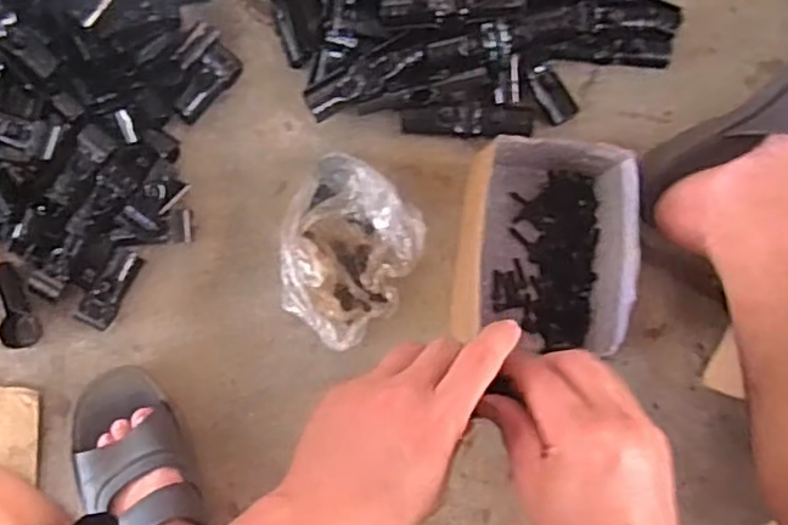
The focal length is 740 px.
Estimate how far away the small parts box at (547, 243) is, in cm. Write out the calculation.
Endpoints: (541, 138), (541, 352)
True span ≈ 20.3 cm
Span in pixels = 352 - 138 = 214 px
Distance = focal length · true span / span in pixels = 740 · 20.3 / 214 = 70.2 cm
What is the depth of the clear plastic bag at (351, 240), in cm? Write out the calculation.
Endpoints: (392, 182), (293, 317)
True span ≈ 16.3 cm
Span in pixels = √((392 - 293)² + (317 - 182)²) = 167 px
Distance = focal length · true span / span in pixels = 740 · 16.3 / 167 = 72.2 cm
